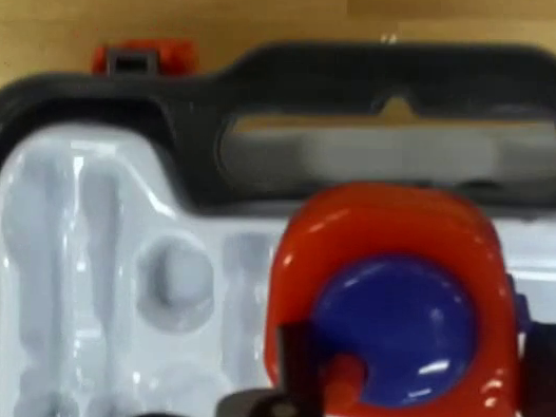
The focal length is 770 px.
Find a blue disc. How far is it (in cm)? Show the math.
Location: (394, 316)
Edges: (340, 272), (453, 385)
Size in pixels = √((453 − 340)² + (385 − 272)²) = 160 px
Real size ≈ 3.3 cm
Depth = focal length × real size / size in pixels = 770 × 3.3 / 160 = 15.9 cm
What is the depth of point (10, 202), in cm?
25.4
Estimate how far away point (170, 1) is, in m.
0.383
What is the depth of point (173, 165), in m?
0.246
